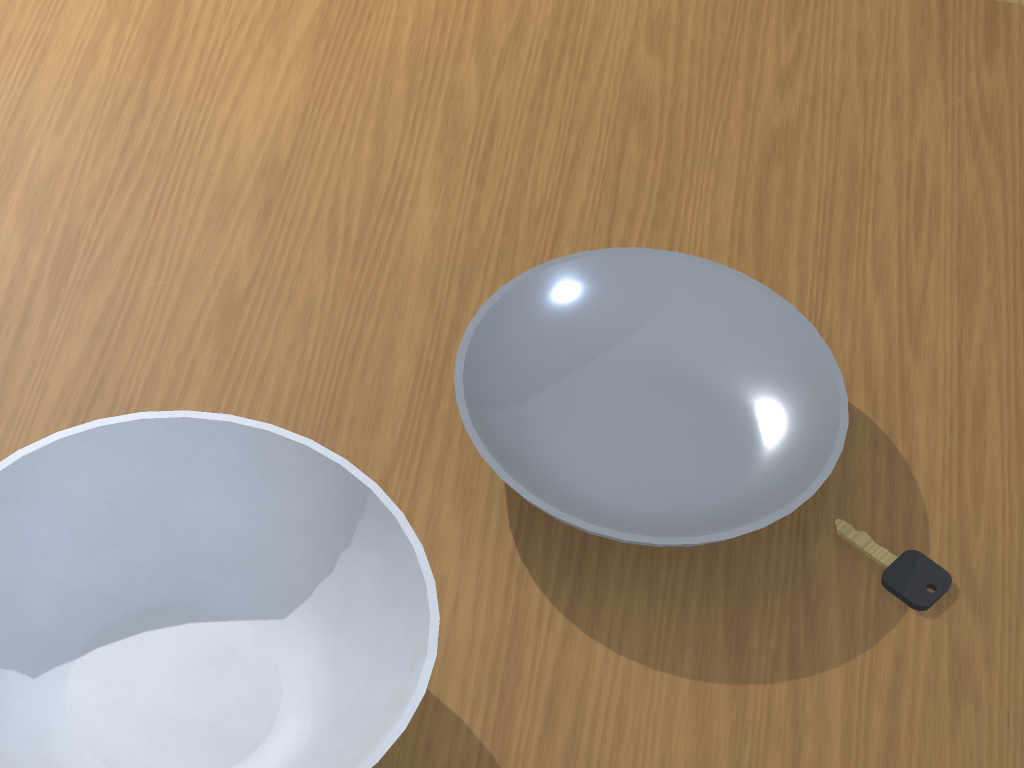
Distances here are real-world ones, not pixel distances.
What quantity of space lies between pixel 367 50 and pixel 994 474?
12.60 inches

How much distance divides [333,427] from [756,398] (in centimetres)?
15.6

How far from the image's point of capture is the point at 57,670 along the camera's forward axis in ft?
2.568

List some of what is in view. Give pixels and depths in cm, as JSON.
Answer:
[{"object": "key", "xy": [901, 570], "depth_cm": 84.3}]

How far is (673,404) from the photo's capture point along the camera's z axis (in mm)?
885

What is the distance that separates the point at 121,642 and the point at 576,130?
0.312 m

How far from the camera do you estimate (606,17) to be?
1.037 m

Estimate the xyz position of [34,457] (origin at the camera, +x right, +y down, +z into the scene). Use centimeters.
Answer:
(-15.7, 2.4, 78.9)

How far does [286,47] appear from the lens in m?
1.005

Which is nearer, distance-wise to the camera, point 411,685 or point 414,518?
point 411,685

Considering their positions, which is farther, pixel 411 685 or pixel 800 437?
pixel 800 437

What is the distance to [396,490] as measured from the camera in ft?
2.793

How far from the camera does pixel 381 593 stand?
786 millimetres

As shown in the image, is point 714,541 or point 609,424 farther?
point 609,424

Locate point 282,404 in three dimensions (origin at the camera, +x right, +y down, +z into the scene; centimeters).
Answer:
(-8.3, 0.7, 87.3)

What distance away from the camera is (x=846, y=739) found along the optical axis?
79.7cm

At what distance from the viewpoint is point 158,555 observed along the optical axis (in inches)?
31.93

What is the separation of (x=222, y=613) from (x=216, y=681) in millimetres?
27
